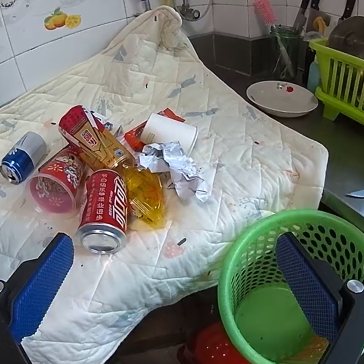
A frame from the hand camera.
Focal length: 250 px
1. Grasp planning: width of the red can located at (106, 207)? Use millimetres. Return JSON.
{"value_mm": 57}
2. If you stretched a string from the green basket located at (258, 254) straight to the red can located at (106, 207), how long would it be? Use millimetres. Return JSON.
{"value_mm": 274}
